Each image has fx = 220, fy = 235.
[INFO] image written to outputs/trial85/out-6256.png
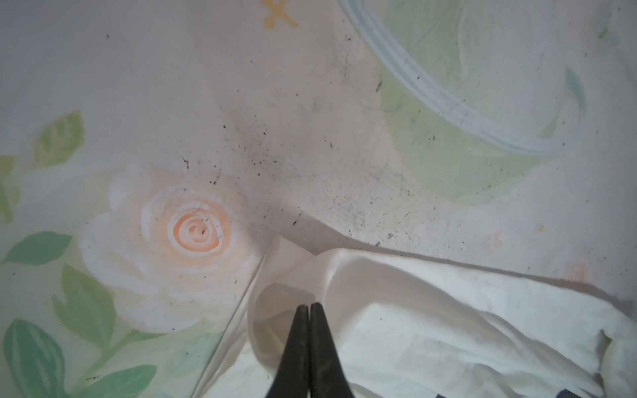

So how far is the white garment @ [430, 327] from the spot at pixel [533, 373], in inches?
6.1
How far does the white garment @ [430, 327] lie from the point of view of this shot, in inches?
7.1
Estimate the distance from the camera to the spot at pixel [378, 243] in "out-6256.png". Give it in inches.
6.7
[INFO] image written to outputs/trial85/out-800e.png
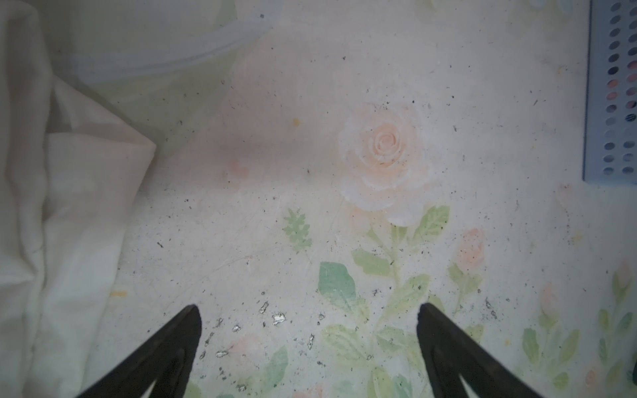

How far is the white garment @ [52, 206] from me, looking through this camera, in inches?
5.5
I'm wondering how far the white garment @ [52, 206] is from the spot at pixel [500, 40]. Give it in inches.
16.7
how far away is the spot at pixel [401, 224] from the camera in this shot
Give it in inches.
8.6
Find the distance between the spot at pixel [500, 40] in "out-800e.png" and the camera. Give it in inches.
9.9
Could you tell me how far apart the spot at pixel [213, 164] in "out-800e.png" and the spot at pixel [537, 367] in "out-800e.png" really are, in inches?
17.8
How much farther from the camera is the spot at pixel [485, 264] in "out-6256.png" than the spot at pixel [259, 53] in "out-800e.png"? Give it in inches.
1.2
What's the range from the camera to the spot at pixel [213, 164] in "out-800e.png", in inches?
6.5
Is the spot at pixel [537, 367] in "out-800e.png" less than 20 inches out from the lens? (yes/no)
yes
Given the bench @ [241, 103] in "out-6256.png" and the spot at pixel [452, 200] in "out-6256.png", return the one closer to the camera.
bench @ [241, 103] in "out-6256.png"
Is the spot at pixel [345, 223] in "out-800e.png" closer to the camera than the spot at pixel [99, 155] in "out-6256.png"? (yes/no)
no
